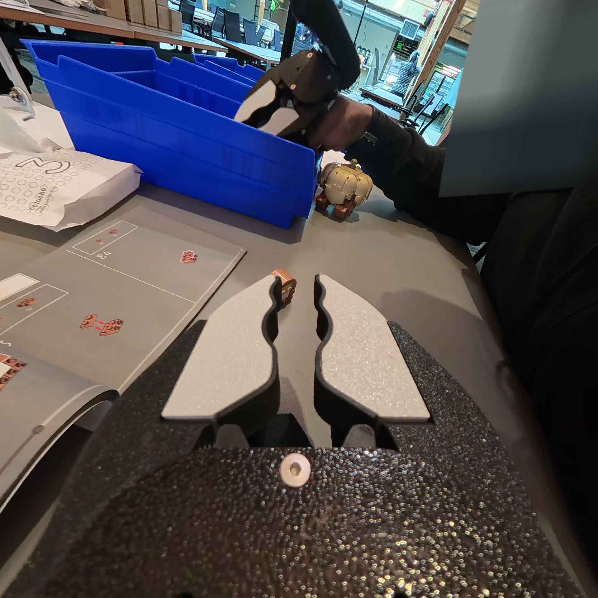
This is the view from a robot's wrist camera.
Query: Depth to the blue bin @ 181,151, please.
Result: 27.9 centimeters
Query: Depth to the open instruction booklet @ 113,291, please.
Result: 19.2 centimeters
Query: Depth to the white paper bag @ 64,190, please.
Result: 21.9 centimeters
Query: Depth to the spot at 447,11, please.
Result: 388.5 centimeters
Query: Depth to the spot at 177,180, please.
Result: 30.4 centimeters
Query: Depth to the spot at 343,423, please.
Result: 7.0 centimeters
